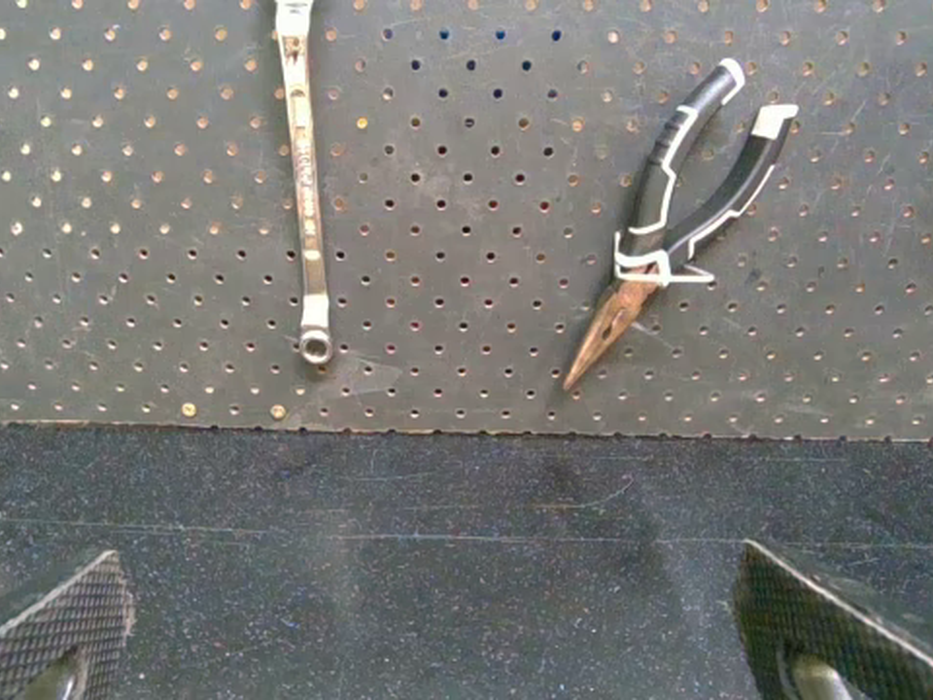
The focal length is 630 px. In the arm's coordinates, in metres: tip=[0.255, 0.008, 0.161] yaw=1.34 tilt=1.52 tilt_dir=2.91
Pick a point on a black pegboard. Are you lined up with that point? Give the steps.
Black pegboard: pixel (51, 205)
Going straight down, the gripper lands: below the picture
Error right in the picture ≈ -0.205 m
Error up in the picture ≈ 0.245 m
Picture right, in the arm's axes = (cos(yaw), sin(yaw)) = (cos(1.34), sin(1.34)) = (0.229, 0.973)
Picture up, in the arm's axes = (-sin(yaw), cos(yaw)) = (-0.973, 0.229)
Move = error right × picture right + error up × picture up = -0.205 × (0.229, 0.973) + 0.245 × (-0.973, 0.229) = (-0.285, -0.143) m
Goal = tip + move = (0.255, 0.008) + (-0.285, -0.143) = (-0.030, -0.135) m
Length of the move = √((-0.285)² + (-0.143)²) = 0.319 m
Lined up (within 0.02 m)? 0.319 ≥ 0.02, so no
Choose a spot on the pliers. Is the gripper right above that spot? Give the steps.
Pliers: pixel (652, 261)
Going straight down, the gripper lands: below the picture
Error right in the picture ≈ 0.102 m
Error up in the picture ≈ 0.226 m
Picture right, in the arm's axes = (cos(yaw), sin(yaw)) = (cos(1.34), sin(1.34)) = (0.229, 0.973)
Picture up, in the arm's axes = (-sin(yaw), cos(yaw)) = (-0.973, 0.229)
Move = error right × picture right + error up × picture up = 0.102 × (0.229, 0.973) + 0.226 × (-0.973, 0.229) = (-0.197, 0.151) m
Goal = tip + move = (0.255, 0.008) + (-0.197, 0.151) = (0.058, 0.159) m
Length of the move = √((-0.197)² + 0.151²) = 0.248 m
Lined up (within 0.02 m)? 0.248 ≥ 0.02, so no
